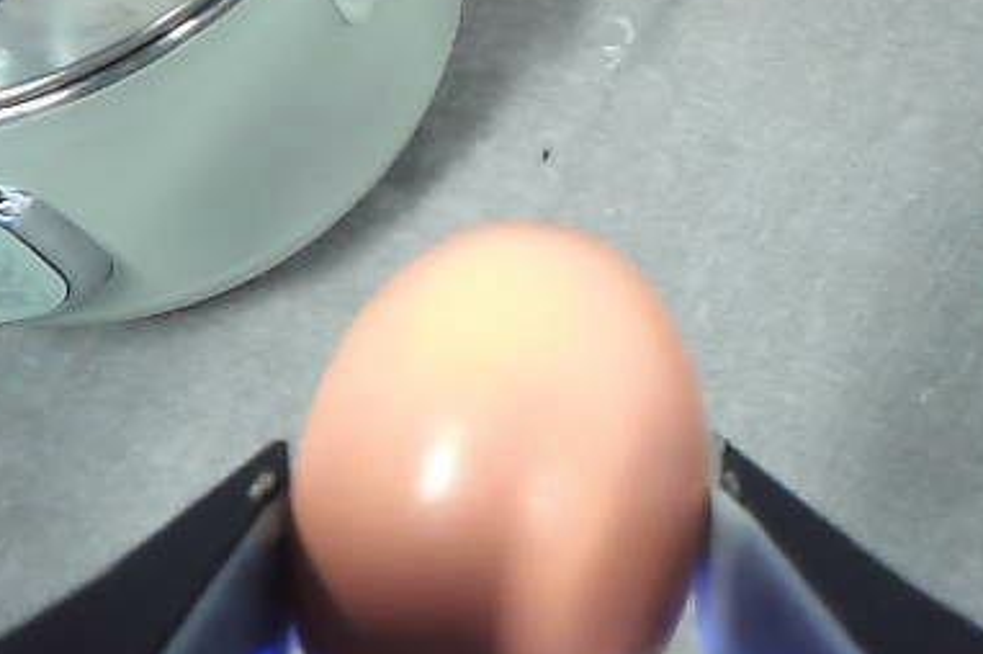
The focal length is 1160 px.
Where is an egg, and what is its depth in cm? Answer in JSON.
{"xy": [503, 467], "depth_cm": 9.9}
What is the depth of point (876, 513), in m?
0.34
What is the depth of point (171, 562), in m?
0.10
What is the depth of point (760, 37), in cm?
41.5
